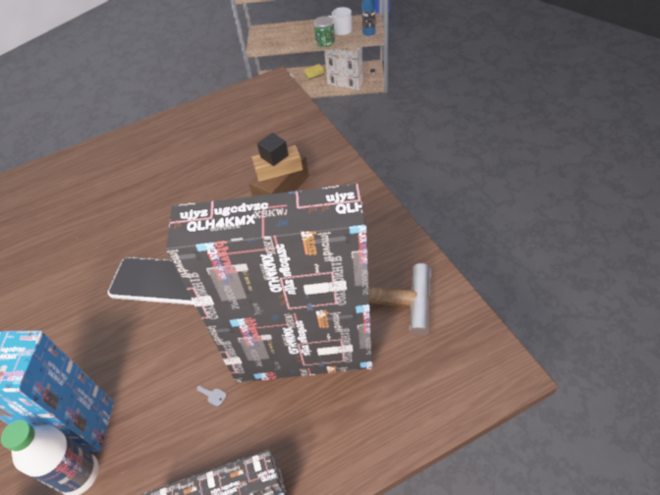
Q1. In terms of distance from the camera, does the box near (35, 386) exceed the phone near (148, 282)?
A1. no

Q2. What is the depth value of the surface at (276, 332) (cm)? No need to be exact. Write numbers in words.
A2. sixty-five centimetres

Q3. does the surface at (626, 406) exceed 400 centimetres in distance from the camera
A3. no

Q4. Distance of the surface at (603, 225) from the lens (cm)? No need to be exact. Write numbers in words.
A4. two hundred two centimetres

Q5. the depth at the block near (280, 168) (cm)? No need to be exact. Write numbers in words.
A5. ninety-one centimetres

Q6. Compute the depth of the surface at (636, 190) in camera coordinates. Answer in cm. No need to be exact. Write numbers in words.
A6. two hundred eleven centimetres

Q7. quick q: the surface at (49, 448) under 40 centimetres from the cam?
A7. no

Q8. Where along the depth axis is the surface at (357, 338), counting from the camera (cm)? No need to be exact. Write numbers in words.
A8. sixty-eight centimetres

